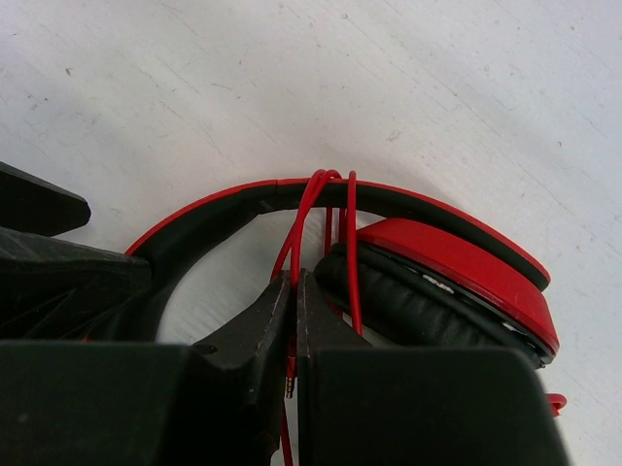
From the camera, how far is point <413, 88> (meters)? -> About 0.202 meters.
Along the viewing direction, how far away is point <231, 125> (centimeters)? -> About 19.6 centimeters.
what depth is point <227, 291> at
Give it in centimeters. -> About 19.2 centimeters.
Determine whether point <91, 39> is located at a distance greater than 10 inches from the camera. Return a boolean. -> False
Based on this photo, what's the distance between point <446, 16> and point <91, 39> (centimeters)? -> About 18.8 centimeters.
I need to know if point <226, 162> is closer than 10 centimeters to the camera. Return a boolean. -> False
